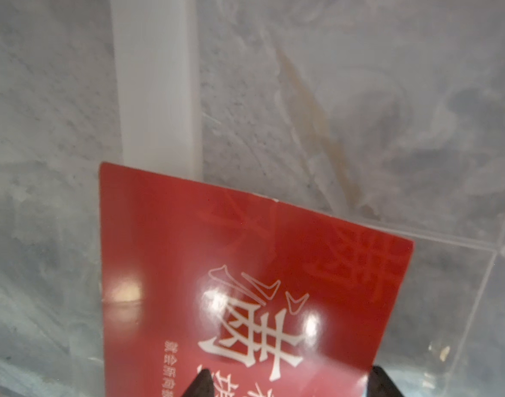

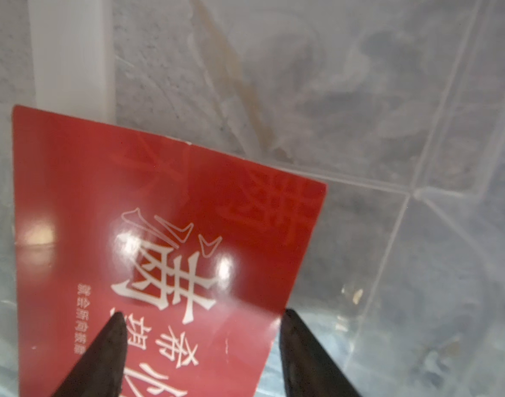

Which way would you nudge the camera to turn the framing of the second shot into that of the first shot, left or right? Left.
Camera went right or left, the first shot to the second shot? Right.
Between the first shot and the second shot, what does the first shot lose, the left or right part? Right.
